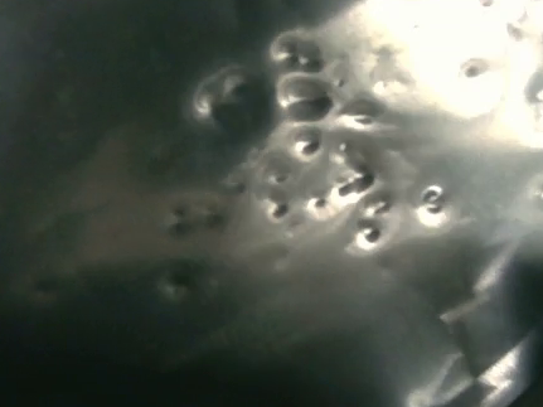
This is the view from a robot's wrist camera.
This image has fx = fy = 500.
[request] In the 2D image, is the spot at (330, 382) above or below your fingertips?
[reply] below
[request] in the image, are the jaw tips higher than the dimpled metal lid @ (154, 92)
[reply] no
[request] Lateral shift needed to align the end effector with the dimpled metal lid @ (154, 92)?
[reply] left by 1.2 cm
